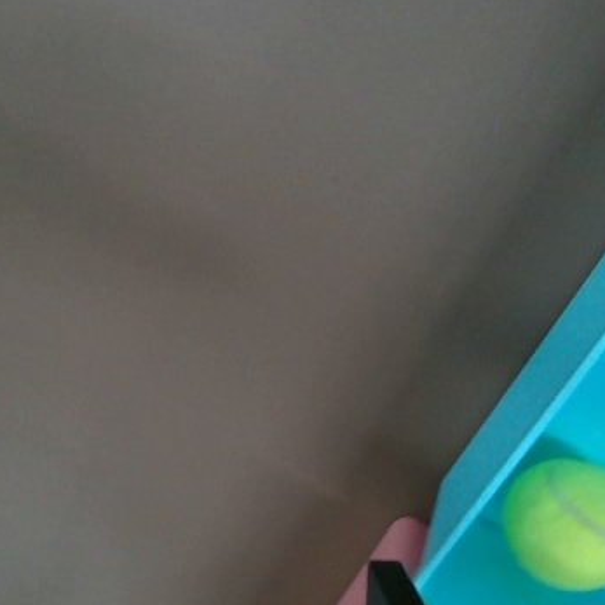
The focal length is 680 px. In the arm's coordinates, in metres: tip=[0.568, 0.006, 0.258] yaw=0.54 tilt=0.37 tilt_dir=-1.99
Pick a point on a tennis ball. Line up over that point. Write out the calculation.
Tennis ball: at (569, 513)
Going straight down, the gripper lands at: (329, 294)
Offset right in the image: about 0.134 m
Offset up in the image: about -0.093 m
Image right, in the arm's axes = (cos(yaw), sin(yaw)) = (cos(0.54), sin(0.54)) = (0.858, 0.514)
Image up, in the arm's axes = (-sin(yaw), cos(yaw)) = (-0.514, 0.858)
Move = offset right * image right + offset up * image up = 0.134 * (0.858, 0.514) + (-0.093) * (-0.514, 0.858) = (0.163, -0.011) m
New position = tip + move = (0.568, 0.006) + (0.163, -0.011) = (0.731, -0.005) m
Distance to move = sqrt(0.163^2 + (-0.011)^2) = 0.163 m
Lined up already (within 0.02 m)? 0.163 >= 0.02, so no
